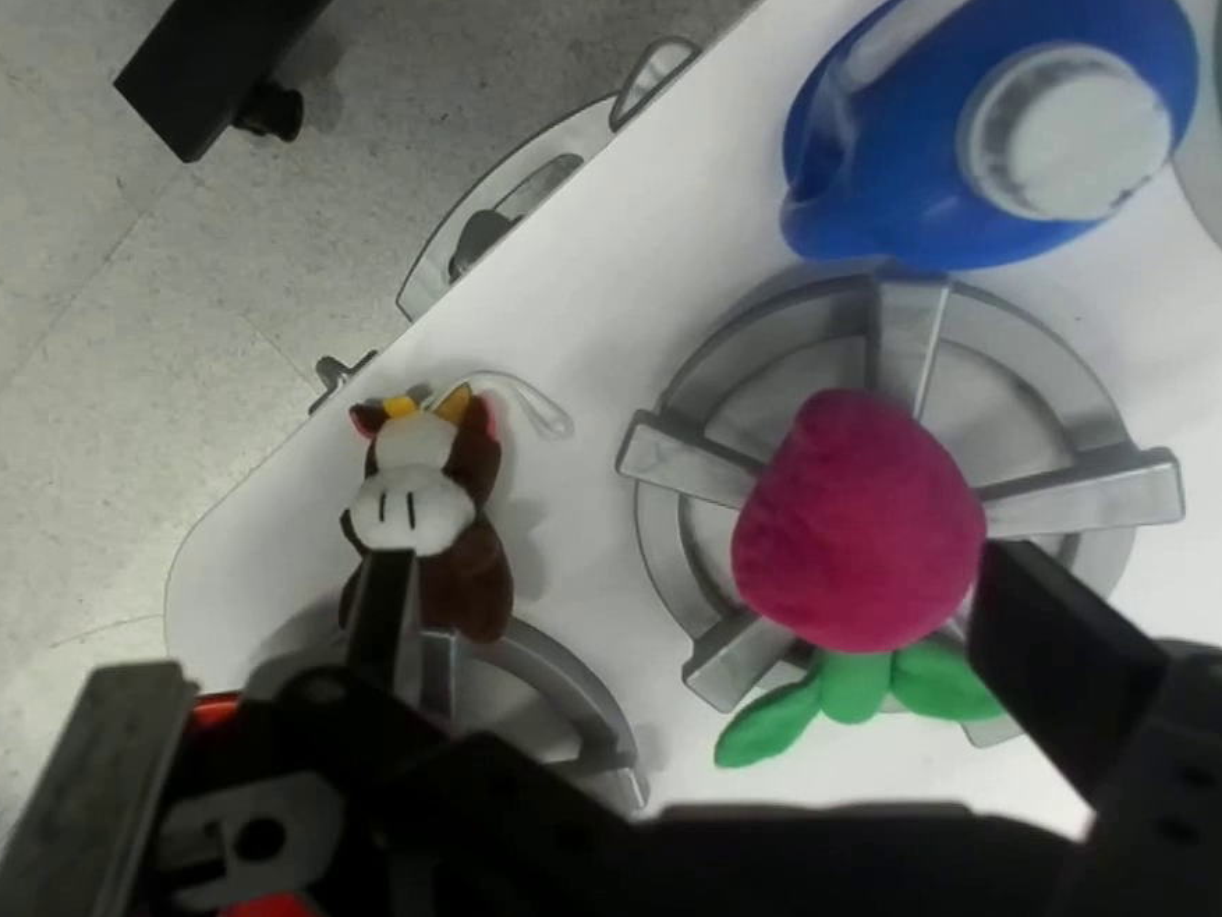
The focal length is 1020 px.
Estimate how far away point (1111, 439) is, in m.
0.267
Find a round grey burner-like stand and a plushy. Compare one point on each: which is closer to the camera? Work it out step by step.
Round grey burner-like stand: pixel (916, 339), depth ≈ 25.6 cm
Plushy: pixel (414, 509), depth ≈ 29.1 cm
Compare the depths: 25.6 < 29.1
Closer to the camera: round grey burner-like stand
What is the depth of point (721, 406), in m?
0.291
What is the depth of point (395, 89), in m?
0.739
